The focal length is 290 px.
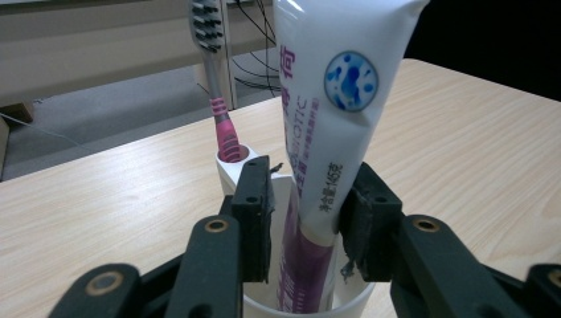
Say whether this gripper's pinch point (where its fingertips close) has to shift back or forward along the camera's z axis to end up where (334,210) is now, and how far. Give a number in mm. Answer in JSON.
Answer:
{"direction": "back", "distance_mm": 33}

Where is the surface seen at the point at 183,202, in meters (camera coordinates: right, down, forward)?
(-0.092, 0.042, 0.275)

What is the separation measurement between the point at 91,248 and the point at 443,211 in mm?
309

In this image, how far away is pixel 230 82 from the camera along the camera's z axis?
1657 millimetres

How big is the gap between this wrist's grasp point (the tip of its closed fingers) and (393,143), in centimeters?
27.3

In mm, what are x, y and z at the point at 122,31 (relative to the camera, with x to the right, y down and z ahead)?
(-689, -561, 1251)

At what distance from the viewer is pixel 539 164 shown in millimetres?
312

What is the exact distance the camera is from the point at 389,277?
7.9cm

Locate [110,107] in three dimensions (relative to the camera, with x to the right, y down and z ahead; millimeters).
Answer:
(-1093, -329, 1848)

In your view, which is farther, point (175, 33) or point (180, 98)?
point (180, 98)

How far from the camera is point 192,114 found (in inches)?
69.32

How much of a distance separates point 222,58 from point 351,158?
1.622 m

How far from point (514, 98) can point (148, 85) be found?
2.194m

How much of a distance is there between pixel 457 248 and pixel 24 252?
0.989 feet

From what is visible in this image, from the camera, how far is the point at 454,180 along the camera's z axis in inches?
11.71

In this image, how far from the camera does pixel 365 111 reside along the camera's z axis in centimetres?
6.0

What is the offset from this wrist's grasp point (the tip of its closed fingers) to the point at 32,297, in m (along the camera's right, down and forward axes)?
(-0.184, 0.091, 0.087)

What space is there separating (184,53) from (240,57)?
0.664 metres

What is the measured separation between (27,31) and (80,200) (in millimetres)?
1246

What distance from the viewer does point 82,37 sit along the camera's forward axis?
1195 mm

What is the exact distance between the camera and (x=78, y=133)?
1609 mm

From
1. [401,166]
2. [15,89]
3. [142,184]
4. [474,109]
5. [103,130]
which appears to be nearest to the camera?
[142,184]

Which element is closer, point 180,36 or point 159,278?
point 159,278

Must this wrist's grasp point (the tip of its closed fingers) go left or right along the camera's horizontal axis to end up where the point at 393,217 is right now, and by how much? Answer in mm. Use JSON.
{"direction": "right", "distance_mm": 19}

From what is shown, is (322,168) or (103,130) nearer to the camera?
(322,168)

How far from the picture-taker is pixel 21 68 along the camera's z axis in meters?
1.150

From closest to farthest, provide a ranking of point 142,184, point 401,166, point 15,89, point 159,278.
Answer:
point 159,278
point 142,184
point 401,166
point 15,89
